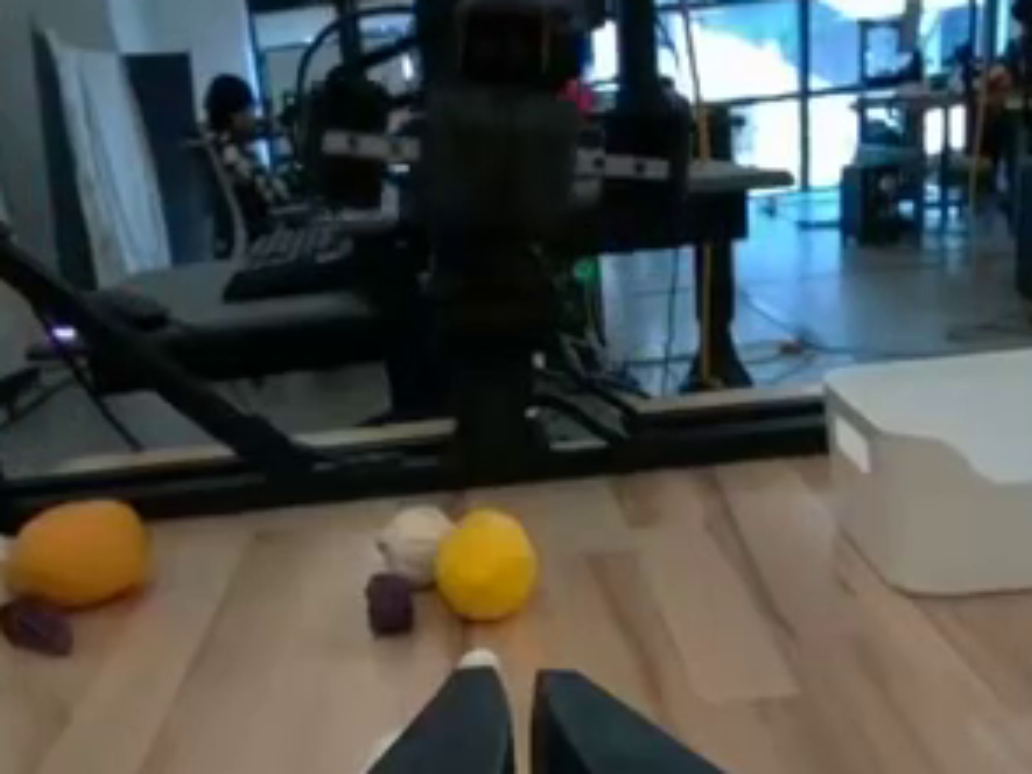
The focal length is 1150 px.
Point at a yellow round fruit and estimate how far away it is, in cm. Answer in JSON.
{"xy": [491, 565], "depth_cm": 54.8}
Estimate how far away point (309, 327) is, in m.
1.143
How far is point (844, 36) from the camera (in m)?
4.404
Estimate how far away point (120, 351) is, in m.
0.735
